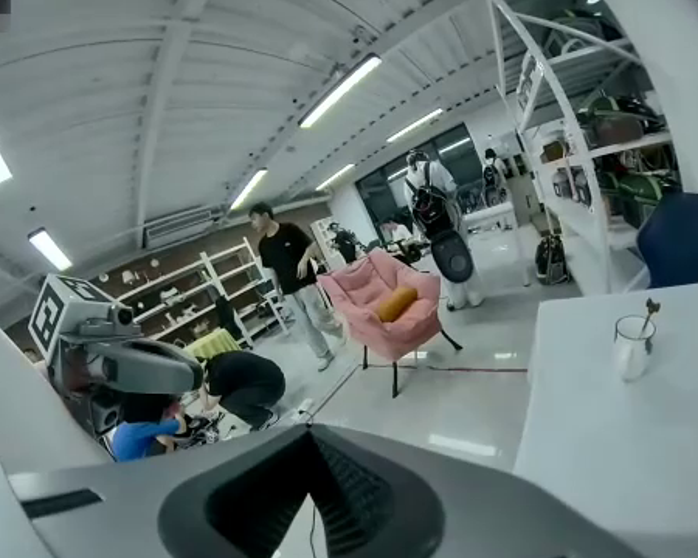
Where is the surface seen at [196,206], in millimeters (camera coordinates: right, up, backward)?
(-2949, 1523, -4030)

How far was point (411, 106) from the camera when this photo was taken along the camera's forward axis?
412.1 centimetres

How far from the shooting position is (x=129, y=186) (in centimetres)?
223.2

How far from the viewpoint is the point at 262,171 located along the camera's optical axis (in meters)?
3.47

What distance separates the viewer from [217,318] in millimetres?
4134

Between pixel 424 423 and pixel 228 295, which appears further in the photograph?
pixel 228 295

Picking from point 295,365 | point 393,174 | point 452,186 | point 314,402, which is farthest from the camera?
point 393,174

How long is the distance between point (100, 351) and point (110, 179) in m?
3.37

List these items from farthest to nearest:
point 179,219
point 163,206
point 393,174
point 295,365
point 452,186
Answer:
point 393,174 > point 179,219 > point 163,206 > point 295,365 > point 452,186

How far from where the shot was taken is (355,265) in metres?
2.03

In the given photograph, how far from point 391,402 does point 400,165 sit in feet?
18.73

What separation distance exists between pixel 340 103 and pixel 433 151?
3.23 m

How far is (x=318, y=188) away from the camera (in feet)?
18.87

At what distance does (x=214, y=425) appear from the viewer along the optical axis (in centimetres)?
167.5

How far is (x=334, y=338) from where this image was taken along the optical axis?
9.554 ft

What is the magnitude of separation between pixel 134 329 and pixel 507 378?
164.9 centimetres

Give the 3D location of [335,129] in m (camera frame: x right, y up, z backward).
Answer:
(-0.174, 2.762, -4.055)

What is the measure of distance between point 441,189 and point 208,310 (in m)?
4.28

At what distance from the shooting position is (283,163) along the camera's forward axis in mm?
4427

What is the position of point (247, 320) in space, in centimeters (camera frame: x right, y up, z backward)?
(-214.4, -84.3, -460.4)

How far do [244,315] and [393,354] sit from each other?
3.89 meters

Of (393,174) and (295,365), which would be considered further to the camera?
(393,174)
